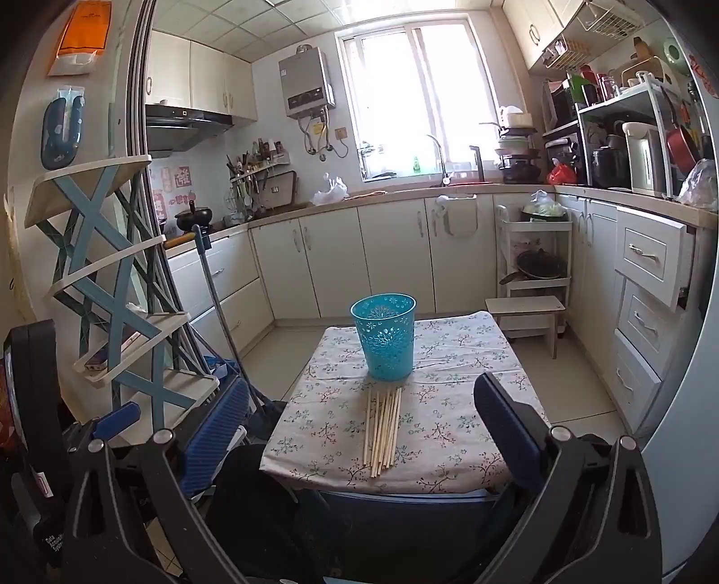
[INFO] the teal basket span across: 11.1 centimeters
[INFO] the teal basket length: 19.4 centimeters
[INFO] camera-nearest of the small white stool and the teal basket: the teal basket
